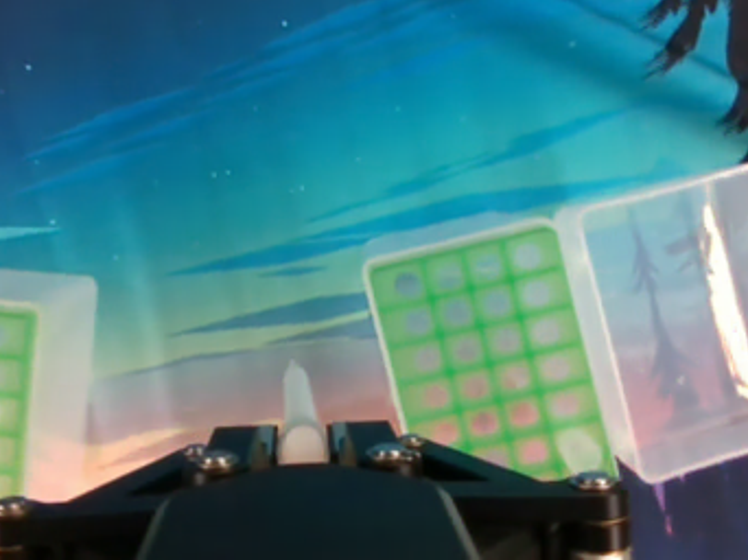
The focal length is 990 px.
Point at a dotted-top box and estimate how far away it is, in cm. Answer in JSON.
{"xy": [471, 296], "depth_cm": 42.9}
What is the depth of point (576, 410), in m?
0.43
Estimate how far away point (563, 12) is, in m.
0.55
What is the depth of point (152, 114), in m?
0.56
